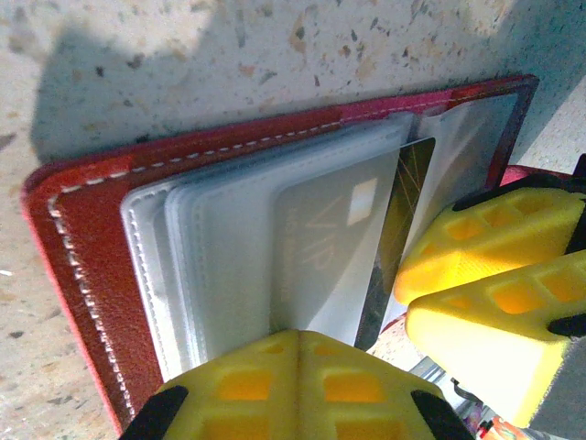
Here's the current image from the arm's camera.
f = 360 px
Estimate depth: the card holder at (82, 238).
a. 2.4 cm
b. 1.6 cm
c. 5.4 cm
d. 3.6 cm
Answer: c.
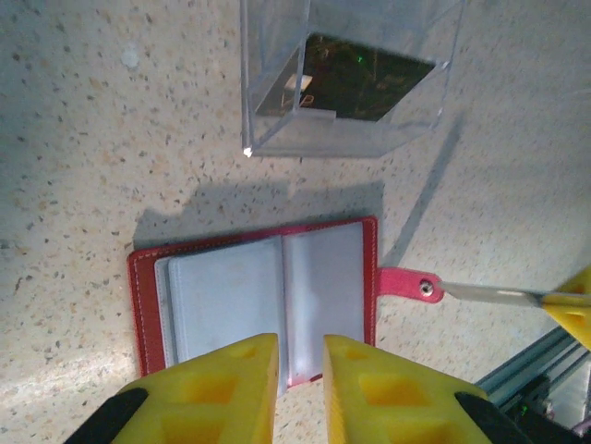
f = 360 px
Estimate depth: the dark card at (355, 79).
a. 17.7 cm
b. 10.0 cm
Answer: a.
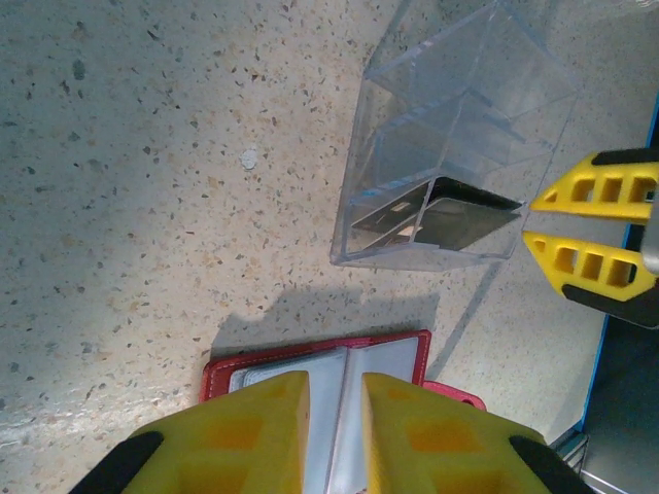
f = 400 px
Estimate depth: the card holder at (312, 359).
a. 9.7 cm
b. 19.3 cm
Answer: b.
